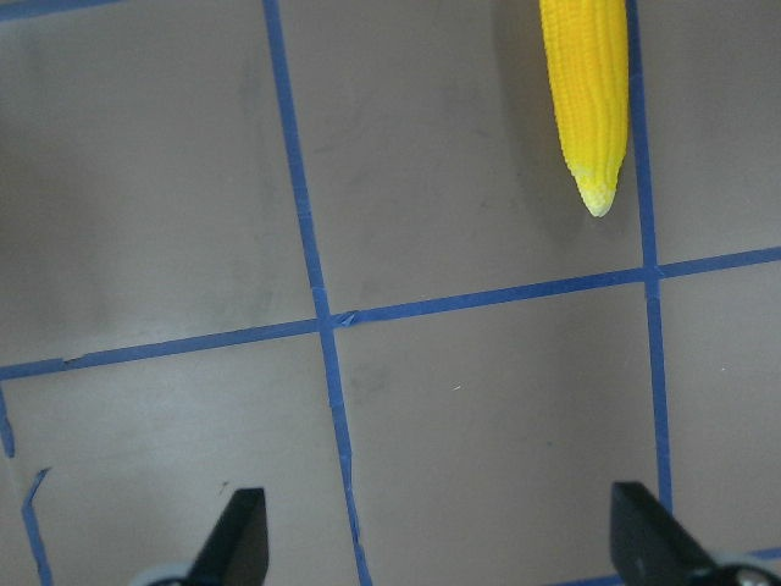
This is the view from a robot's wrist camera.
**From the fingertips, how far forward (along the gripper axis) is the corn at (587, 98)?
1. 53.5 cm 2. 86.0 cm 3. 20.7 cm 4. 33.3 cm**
3. 20.7 cm

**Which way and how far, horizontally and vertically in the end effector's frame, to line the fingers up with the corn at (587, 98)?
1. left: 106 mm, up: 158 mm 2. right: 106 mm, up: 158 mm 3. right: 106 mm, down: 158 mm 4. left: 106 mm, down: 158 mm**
2. right: 106 mm, up: 158 mm

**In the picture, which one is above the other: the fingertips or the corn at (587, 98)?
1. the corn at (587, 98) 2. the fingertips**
1. the corn at (587, 98)

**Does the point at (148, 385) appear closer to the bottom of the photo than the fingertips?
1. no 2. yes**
1. no

